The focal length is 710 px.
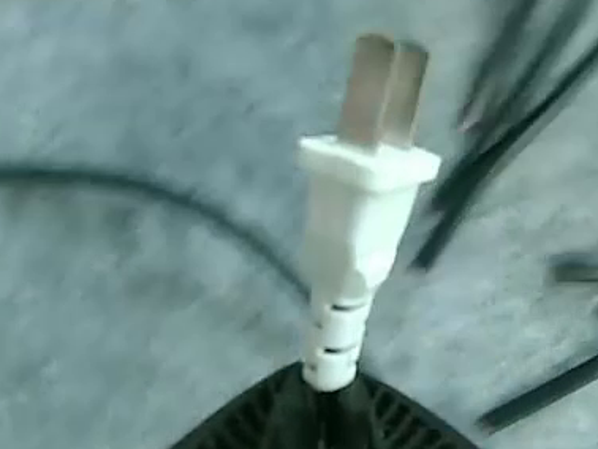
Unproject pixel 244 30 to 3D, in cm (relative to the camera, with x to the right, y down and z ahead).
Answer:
(-1.3, -4.6, 17.7)

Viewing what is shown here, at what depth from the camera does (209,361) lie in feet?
0.553

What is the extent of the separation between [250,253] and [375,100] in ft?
0.270

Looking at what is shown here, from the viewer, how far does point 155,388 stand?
0.168m

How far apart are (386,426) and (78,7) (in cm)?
12.4

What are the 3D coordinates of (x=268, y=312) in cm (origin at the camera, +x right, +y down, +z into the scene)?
(-0.7, 2.1, 17.0)

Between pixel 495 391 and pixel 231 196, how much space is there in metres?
0.080

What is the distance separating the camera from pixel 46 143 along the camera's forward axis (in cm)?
17.3

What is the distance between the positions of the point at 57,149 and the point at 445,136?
0.299ft

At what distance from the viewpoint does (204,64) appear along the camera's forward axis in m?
0.176

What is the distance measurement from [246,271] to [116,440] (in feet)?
0.157

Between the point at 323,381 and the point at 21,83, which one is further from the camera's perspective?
the point at 21,83

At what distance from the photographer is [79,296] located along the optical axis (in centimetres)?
17.0

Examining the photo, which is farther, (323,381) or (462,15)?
(462,15)

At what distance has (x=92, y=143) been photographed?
0.569ft

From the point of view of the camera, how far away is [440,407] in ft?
0.553

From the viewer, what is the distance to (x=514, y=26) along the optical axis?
179 mm

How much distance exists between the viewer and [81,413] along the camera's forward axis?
0.549 ft

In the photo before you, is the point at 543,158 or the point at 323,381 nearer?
the point at 323,381

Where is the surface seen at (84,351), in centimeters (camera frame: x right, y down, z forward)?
(-4.8, 2.9, 16.9)

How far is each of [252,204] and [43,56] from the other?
5.8cm
